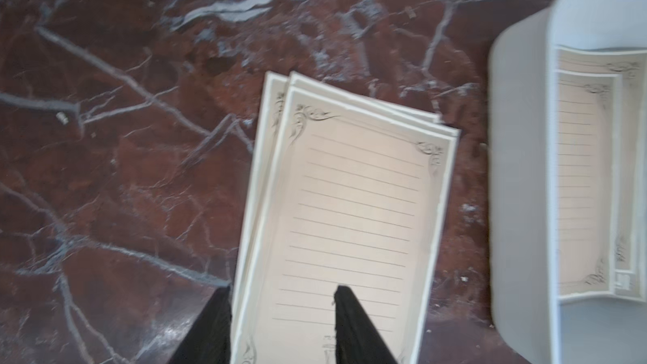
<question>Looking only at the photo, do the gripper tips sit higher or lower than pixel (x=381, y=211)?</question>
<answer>lower</answer>
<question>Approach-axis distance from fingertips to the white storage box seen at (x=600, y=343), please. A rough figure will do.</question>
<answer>approx. 4 inches</answer>
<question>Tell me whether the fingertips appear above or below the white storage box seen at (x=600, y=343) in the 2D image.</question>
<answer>above</answer>
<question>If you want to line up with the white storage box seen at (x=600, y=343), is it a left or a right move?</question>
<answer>right</answer>
